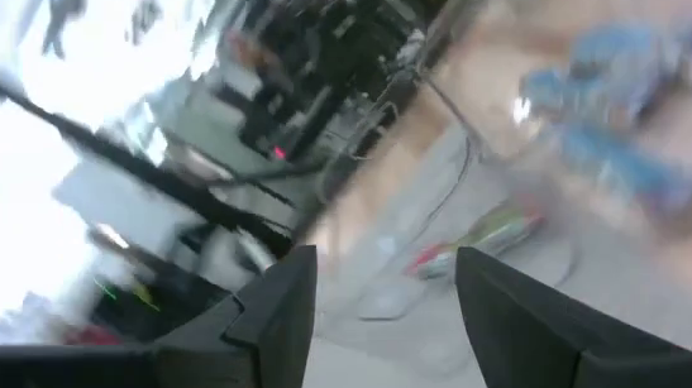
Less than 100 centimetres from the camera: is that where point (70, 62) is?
No
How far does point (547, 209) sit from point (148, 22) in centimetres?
299.8
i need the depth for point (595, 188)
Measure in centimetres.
28.3
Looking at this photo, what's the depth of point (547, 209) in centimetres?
30.6
